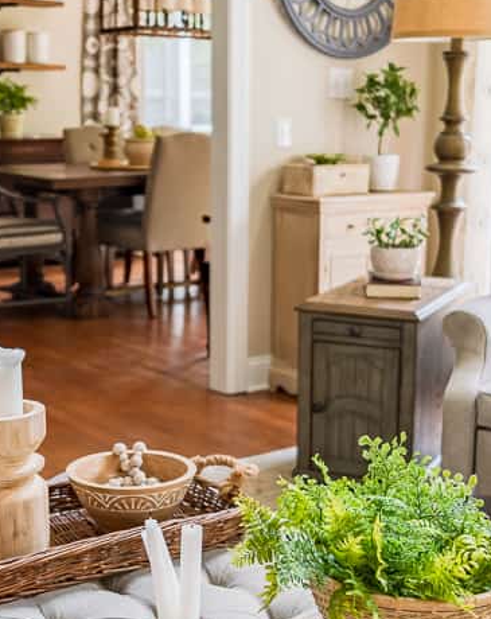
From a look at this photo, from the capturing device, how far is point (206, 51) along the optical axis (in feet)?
32.4

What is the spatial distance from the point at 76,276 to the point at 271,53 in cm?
231

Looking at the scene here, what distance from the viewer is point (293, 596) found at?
181 cm

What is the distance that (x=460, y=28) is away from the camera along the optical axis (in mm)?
3606

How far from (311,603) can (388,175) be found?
3216mm

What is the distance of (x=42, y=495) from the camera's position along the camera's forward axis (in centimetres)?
186

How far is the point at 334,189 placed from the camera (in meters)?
4.63

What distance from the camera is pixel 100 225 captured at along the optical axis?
21.7 ft

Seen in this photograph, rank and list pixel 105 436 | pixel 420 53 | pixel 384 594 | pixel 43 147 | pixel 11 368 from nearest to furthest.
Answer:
pixel 384 594 < pixel 11 368 < pixel 105 436 < pixel 420 53 < pixel 43 147

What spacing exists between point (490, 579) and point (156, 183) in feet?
15.7

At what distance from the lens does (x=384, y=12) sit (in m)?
4.98

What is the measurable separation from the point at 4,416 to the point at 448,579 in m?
0.75

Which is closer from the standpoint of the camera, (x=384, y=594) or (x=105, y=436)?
(x=384, y=594)

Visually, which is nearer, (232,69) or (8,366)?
(8,366)

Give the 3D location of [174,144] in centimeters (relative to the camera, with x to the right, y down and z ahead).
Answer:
(-36, -84, 596)

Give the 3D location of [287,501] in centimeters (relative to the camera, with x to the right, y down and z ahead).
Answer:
(5, 25, 149)

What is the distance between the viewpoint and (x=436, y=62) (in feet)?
16.8

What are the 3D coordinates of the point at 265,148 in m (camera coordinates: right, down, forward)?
(0.08, -0.65, 4.68)

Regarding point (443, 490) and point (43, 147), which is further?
point (43, 147)

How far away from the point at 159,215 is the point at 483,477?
3.36 m

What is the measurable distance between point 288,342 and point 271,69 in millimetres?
1097

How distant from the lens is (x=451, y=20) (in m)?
3.60

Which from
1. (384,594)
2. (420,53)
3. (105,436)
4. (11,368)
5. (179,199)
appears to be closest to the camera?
(384,594)
